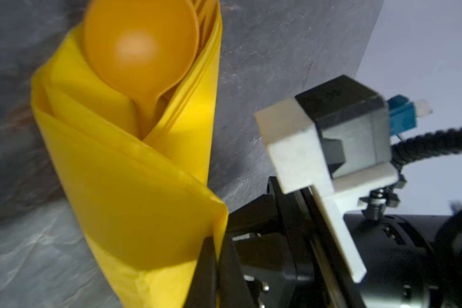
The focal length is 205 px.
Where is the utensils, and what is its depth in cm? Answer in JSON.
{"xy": [151, 85], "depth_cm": 8.2}
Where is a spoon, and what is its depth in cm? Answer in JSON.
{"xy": [139, 38], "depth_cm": 7.2}
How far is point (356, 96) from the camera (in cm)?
7.7
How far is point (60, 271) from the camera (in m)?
0.099
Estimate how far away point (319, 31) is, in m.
0.229
